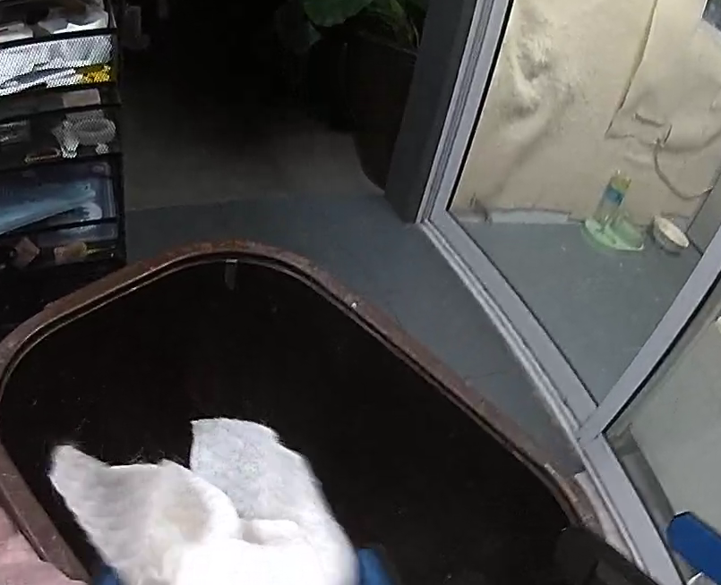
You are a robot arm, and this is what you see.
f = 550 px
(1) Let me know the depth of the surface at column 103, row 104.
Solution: 50.6 centimeters.
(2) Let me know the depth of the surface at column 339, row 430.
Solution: 34.5 centimeters.
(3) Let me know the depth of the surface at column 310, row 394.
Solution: 35.0 centimeters.
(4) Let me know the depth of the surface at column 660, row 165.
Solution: 191.9 centimeters.
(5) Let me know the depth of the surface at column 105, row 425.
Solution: 31.2 centimeters.
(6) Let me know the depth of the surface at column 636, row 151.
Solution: 182.2 centimeters.
